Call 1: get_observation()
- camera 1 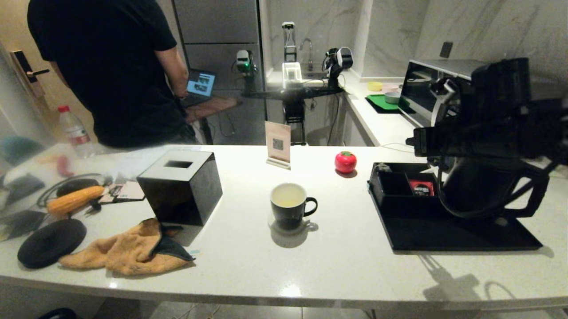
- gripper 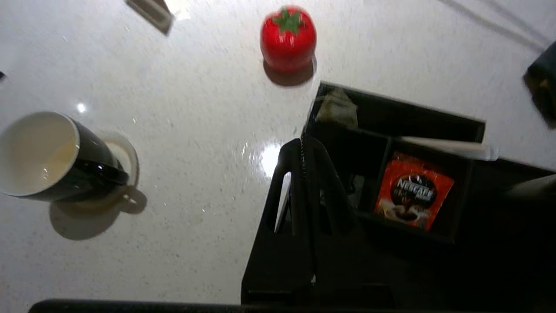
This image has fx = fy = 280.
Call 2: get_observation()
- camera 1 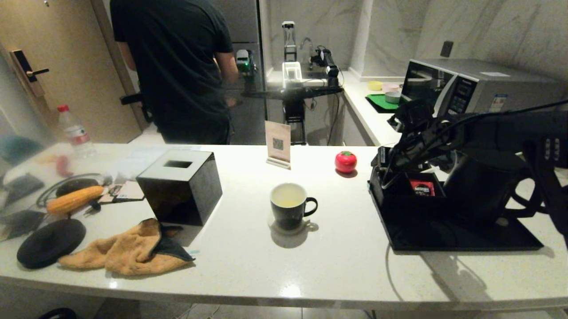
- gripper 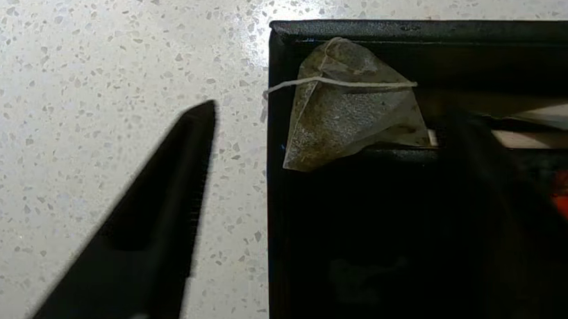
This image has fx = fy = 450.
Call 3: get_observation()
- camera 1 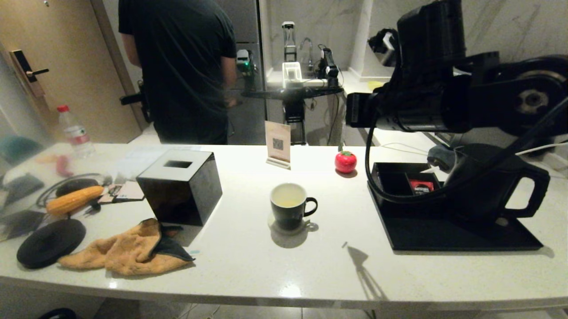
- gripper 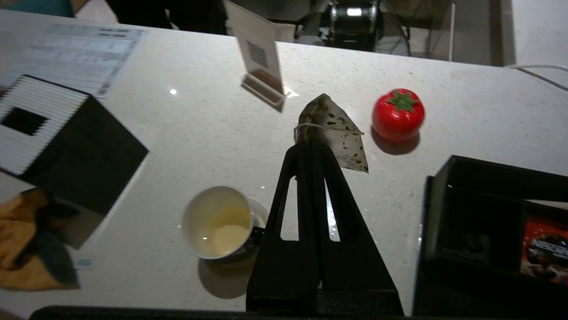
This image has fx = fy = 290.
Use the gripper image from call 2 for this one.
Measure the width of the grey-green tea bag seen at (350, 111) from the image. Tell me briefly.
Something like 3.6cm.
